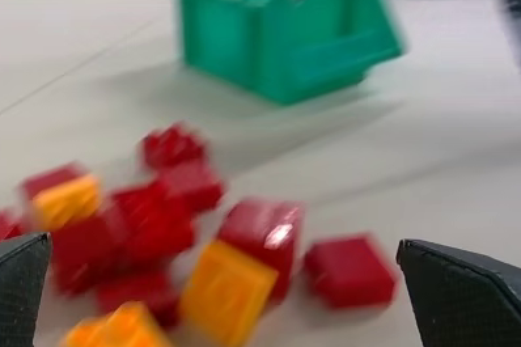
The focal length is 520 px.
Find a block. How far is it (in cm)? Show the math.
Pixel: (229, 287)
Edge pixels: (205, 336), (245, 255)
Size in the image = sqrt((245 - 205)**2 + (336 - 255)**2) = 90 px
Physical size ~ 3.6 cm
Distance from the camera = focal length * physical size / size in the image = 520 * 3.6 / 90 = 20.8 cm
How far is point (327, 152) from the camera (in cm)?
34.3
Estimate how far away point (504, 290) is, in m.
0.074
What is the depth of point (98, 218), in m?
0.235
